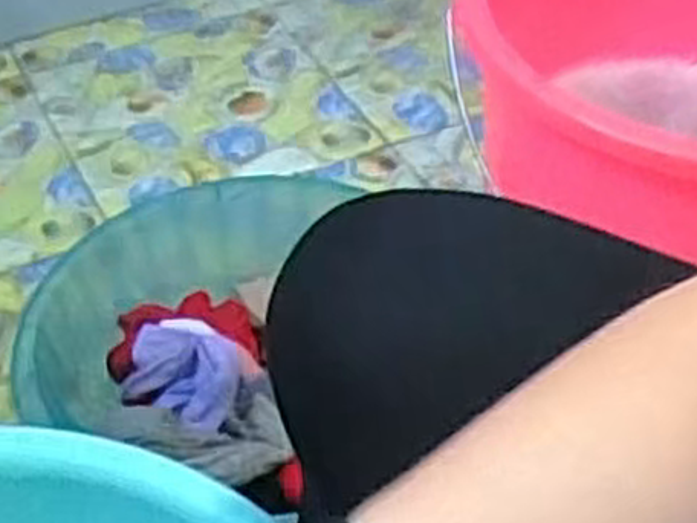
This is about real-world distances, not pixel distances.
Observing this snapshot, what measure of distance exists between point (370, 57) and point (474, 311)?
0.86 m

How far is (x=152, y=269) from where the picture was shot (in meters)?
1.03

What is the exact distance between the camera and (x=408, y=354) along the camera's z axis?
46.3 centimetres

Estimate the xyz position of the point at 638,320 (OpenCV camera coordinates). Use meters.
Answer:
(0.078, 0.016, 0.320)

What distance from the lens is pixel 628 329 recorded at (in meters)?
0.32

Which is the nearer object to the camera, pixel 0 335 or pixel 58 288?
pixel 58 288

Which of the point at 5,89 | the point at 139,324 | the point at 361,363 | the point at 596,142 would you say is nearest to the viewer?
the point at 361,363

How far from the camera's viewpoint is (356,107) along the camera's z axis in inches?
48.22

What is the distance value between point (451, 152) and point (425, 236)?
73.1 cm

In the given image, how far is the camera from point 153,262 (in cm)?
102.7

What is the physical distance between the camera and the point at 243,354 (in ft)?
2.82

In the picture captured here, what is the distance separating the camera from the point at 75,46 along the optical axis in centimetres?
128.1

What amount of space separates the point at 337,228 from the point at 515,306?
7.5 centimetres

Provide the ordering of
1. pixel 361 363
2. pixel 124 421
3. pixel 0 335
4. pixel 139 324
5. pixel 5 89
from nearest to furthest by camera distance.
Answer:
pixel 361 363, pixel 124 421, pixel 139 324, pixel 0 335, pixel 5 89

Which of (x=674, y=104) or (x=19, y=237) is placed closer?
(x=674, y=104)

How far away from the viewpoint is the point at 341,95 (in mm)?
1237

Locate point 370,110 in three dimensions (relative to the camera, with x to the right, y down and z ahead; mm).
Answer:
(23, -155, 1224)

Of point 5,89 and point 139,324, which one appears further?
point 5,89

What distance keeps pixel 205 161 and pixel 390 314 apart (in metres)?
0.73

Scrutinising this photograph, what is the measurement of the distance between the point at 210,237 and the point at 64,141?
0.24 meters

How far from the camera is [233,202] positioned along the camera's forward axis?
100.9 centimetres

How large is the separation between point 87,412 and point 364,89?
0.51 meters

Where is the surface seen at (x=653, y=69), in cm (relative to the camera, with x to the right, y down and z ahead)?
(24.4, -15.3, 95.7)
